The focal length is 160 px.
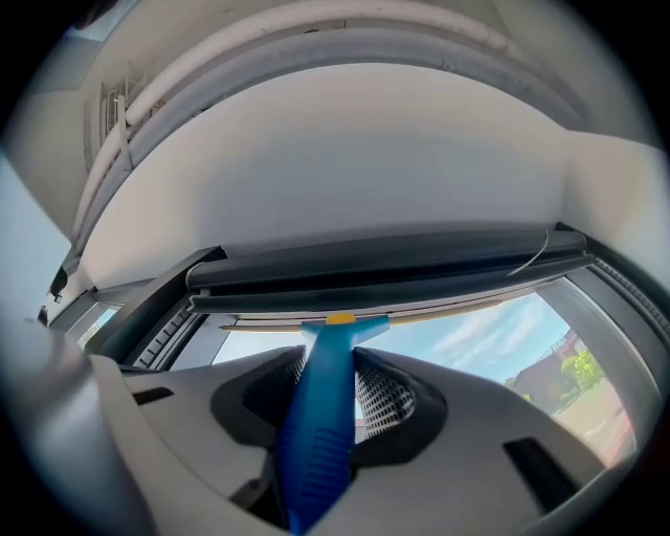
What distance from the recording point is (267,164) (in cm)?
19.8

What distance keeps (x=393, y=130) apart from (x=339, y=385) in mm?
288

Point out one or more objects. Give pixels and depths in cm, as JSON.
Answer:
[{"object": "squeegee", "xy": [319, 408], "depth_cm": 6.3}]

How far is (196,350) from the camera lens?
0.15 m

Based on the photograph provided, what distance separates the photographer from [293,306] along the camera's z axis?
14.5 centimetres

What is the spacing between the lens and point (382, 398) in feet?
0.22

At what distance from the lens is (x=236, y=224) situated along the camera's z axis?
0.25 meters

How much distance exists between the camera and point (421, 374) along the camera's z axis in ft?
0.19

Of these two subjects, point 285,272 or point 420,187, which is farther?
point 420,187

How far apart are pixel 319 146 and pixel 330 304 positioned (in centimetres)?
21.0

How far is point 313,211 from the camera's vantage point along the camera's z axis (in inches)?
9.19

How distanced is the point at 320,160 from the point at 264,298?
19.7 centimetres

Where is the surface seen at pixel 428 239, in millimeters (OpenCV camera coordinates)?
(113, -38, 162)

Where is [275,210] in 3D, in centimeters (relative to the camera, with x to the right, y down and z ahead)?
(-8.6, -9.8, 23.4)

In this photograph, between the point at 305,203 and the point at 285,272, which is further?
the point at 305,203

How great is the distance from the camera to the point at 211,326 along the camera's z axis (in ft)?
0.60

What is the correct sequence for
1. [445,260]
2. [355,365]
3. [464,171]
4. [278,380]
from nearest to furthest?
[278,380] → [355,365] → [445,260] → [464,171]

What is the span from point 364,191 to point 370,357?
215mm
